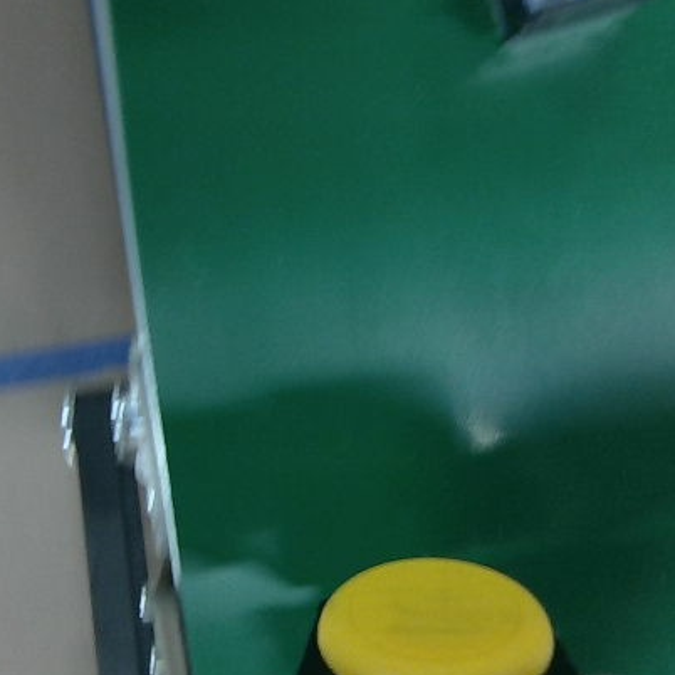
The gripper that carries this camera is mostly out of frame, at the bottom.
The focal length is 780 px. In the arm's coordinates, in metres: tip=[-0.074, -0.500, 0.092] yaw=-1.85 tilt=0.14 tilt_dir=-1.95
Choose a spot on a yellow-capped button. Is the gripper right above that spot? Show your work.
Yellow-capped button: at (435, 633)
Where the gripper would land: (424, 644)
Gap right in the picture ~ -0.001 m
Gap up in the picture ~ 0.012 m
Picture right, in the arm's axes = (cos(yaw), sin(yaw)) = (cos(-1.85), sin(-1.85)) = (-0.276, -0.961)
Picture up, in the arm's axes = (-sin(yaw), cos(yaw)) = (0.961, -0.276)
Move = gap right * picture right + gap up * picture up = -0.001 * (-0.276, -0.961) + 0.012 * (0.961, -0.276) = (0.012, -0.002) m
New position = tip + move = (-0.074, -0.500) + (0.012, -0.002) = (-0.062, -0.502) m
Distance to move = sqrt(0.012**2 + (-0.002)**2) = 0.012 m
Lined up (within 0.02 m)? 0.012 < 0.02, so yes
